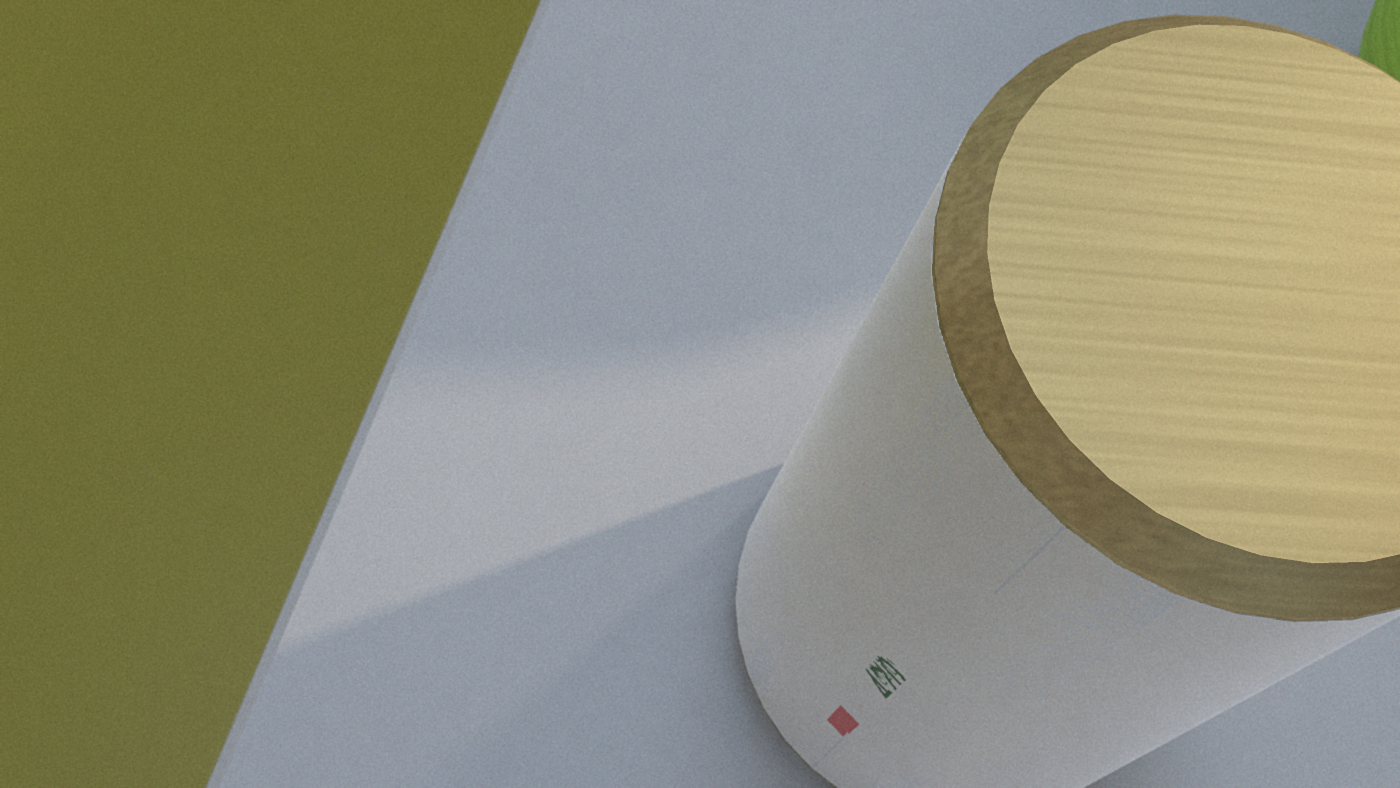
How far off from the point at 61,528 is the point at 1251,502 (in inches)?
35.27

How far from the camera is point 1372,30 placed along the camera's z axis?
306 mm

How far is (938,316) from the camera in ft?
0.561

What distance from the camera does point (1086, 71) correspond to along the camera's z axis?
17.9 cm

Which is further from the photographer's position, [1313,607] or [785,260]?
[785,260]

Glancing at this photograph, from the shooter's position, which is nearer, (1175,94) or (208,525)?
(1175,94)

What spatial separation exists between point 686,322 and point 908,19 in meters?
0.077

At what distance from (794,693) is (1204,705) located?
0.071 metres

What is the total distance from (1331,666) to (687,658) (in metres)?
0.106

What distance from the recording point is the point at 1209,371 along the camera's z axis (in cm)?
16.7

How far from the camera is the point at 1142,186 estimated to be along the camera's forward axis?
174 millimetres

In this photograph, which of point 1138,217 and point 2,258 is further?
point 2,258

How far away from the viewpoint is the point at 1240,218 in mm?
175

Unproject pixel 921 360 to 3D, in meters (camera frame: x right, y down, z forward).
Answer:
(0.022, -0.003, 0.177)

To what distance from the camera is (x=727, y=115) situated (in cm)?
31.5

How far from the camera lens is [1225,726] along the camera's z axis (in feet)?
0.932

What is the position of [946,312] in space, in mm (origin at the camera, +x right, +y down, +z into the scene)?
(23, -8, 170)
